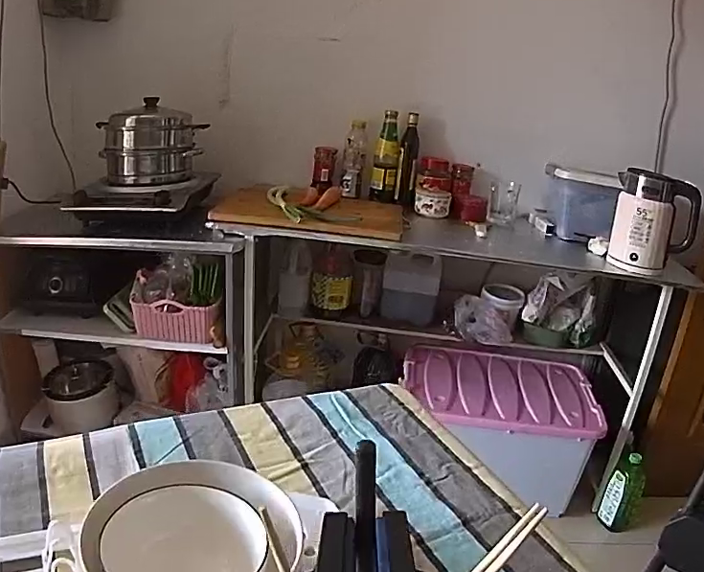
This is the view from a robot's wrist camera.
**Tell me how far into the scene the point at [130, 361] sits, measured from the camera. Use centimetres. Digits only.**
164.8

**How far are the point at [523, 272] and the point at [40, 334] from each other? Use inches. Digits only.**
54.4

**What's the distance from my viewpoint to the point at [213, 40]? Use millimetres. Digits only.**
1595

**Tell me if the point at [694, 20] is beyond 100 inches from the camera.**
No

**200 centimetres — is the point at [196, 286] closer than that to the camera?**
Yes

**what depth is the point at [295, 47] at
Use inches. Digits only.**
62.8

